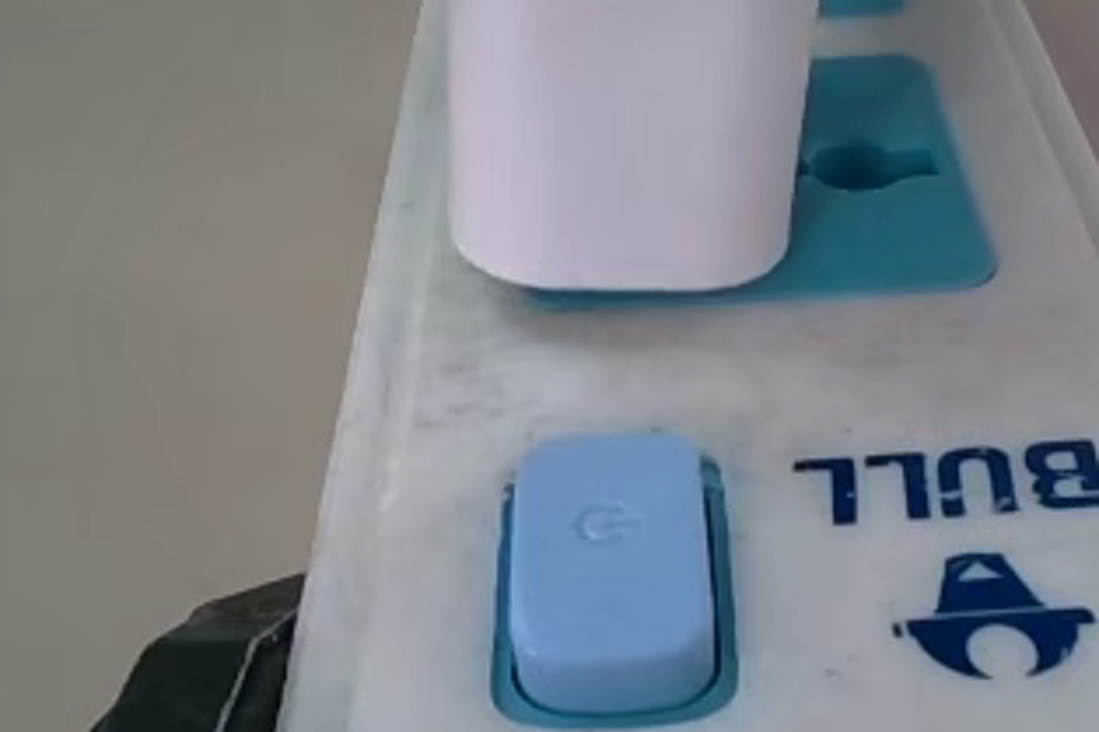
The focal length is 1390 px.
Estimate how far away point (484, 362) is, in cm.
8.9
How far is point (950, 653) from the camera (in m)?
0.072
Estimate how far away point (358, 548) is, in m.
0.079
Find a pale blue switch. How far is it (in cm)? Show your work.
Location: (614, 614)
Edges: (509, 576), (712, 576)
Span in the image = 712 - 509 = 203 px
True span ≈ 1.1 cm
Depth = focal length * true span / span in the image = 1390 * 1.1 / 203 = 7.5 cm
